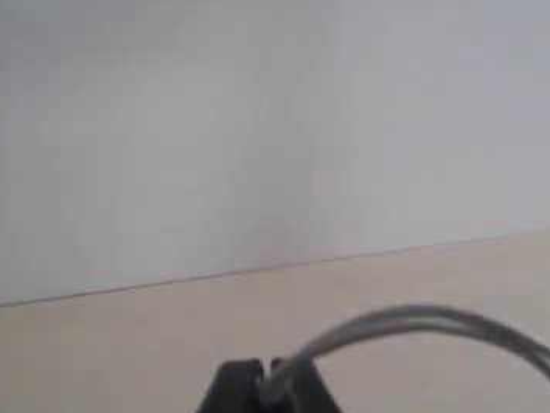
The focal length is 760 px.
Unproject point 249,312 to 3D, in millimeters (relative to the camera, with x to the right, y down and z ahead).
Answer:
(-23, 94, 671)

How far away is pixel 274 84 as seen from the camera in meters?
0.590

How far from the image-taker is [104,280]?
2.082ft

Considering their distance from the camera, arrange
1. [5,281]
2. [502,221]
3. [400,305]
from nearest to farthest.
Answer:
[5,281]
[400,305]
[502,221]

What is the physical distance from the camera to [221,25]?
544 millimetres

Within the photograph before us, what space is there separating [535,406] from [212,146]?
33.4 cm

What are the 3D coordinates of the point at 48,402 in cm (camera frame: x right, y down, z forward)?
(-16.4, 14.3, 55.3)

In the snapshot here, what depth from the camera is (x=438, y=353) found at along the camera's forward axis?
0.663m

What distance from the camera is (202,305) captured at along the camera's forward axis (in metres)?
0.670

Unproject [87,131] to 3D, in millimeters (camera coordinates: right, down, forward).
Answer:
(-137, -55, 555)

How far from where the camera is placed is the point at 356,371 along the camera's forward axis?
2.058 ft

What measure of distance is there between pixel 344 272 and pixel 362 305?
0.050 metres

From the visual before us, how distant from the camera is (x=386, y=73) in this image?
62.0 cm

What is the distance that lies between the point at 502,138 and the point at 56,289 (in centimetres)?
41.6

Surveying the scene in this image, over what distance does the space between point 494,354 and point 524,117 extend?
0.215 m

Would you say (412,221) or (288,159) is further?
(412,221)

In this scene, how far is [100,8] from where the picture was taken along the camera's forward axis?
505 mm

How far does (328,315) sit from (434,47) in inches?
9.76

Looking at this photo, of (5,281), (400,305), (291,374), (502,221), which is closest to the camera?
(291,374)

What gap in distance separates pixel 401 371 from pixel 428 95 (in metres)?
0.232

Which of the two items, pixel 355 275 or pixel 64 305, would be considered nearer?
pixel 64 305

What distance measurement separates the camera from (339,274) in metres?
0.740
